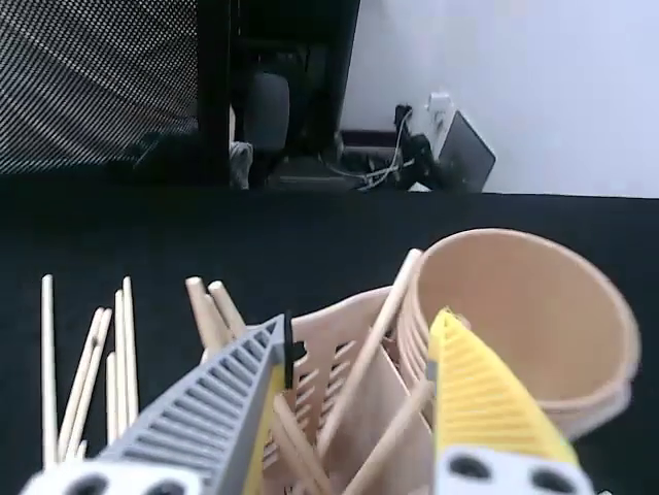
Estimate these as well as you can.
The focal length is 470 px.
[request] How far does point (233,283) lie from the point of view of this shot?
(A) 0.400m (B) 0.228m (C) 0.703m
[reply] A
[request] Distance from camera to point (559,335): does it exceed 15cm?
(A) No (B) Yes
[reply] B
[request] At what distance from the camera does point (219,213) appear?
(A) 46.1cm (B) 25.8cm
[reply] A
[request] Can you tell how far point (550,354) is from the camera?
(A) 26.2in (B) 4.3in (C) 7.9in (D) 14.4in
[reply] C
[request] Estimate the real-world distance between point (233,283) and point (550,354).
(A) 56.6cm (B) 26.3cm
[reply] B
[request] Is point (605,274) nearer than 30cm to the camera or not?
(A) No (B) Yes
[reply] A
